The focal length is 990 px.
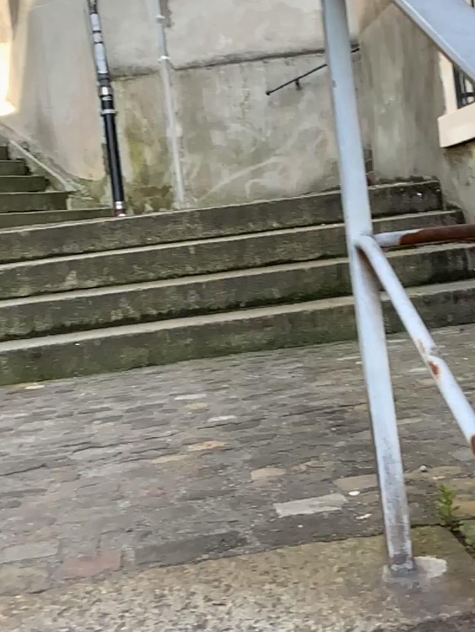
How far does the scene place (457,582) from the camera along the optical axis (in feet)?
4.25

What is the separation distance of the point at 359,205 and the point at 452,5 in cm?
48

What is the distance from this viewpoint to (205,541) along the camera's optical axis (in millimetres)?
1593

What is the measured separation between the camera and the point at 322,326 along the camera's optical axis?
13.2ft

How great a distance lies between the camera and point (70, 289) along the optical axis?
4.44 metres

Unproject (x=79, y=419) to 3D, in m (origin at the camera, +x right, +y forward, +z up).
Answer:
(-0.45, 2.89, -0.29)

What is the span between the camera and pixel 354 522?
1606 millimetres

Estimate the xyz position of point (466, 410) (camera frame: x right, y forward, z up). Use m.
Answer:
(0.33, 1.45, -0.14)

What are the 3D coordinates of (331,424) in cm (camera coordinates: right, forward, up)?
(22, 238, -25)

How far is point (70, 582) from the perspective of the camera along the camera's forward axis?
1494 millimetres

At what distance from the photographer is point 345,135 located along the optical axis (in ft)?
4.48

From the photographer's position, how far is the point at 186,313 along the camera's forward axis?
4.24 m

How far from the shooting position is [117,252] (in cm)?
472
